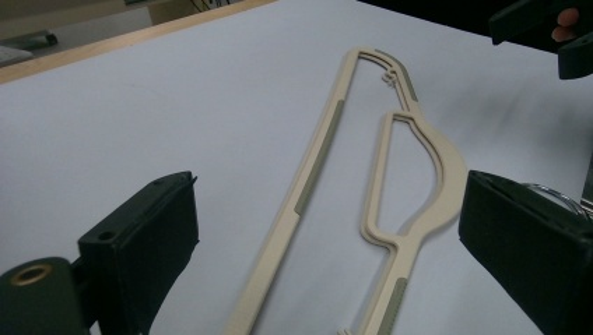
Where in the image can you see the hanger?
(318,157)

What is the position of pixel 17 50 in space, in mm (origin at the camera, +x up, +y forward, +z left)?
(550, 1419, 1313)

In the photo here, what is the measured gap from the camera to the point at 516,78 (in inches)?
14.37

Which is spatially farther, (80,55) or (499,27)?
(80,55)

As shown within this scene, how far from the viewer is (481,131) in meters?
0.288

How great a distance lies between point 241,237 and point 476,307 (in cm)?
14.5

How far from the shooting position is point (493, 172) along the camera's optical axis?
250 millimetres

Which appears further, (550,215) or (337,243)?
(337,243)

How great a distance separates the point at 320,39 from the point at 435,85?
0.568 ft

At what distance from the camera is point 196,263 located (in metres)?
0.184

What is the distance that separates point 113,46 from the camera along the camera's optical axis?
42.8 centimetres

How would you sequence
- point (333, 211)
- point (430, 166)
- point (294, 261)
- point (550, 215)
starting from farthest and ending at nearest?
point (430, 166) > point (333, 211) > point (294, 261) > point (550, 215)

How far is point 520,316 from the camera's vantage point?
16.9cm

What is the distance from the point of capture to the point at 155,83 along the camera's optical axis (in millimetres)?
334

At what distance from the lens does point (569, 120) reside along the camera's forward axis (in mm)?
306

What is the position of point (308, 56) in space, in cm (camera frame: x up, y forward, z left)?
(14.3, 39.0, -1.5)

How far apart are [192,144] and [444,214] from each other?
0.680 ft

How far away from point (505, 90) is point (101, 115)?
43.1 centimetres
